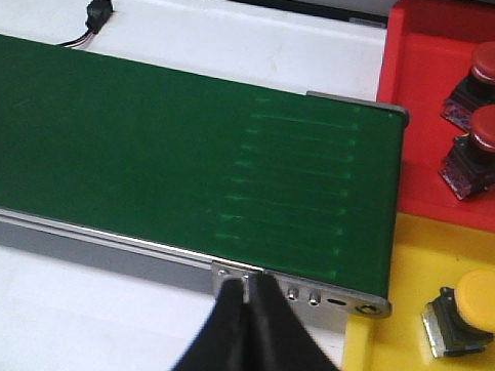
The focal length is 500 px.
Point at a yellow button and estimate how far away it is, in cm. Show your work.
Position in the image: (489, 303)
Edge pixels: (488, 271), (488, 331)
Span in the image = 331 - 271 = 60 px
True span ~ 3.5 cm
Depth = focal length * true span / span in the image = 500 * 3.5 / 60 = 29.2 cm
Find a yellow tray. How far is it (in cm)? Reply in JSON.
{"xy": [388, 362], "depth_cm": 34.9}
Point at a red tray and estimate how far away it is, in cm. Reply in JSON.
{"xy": [435, 32], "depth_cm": 51.3}
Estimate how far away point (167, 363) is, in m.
0.352
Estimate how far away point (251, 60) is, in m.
0.505
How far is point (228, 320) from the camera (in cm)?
9.1
